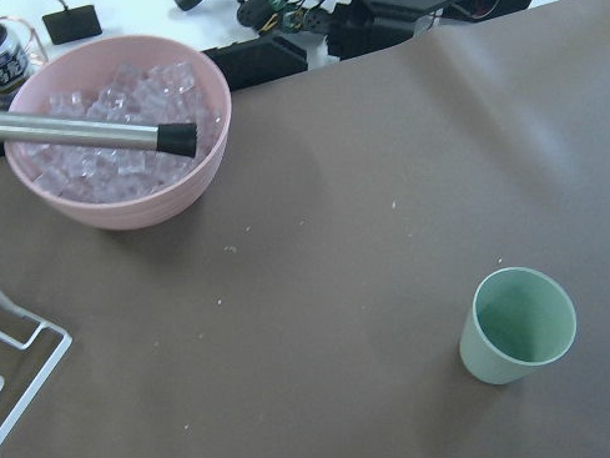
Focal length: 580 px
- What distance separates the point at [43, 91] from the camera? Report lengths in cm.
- It's 54.7 cm away.
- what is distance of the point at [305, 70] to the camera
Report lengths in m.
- I'd estimate 0.676 m.
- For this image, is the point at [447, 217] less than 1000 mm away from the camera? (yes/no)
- yes
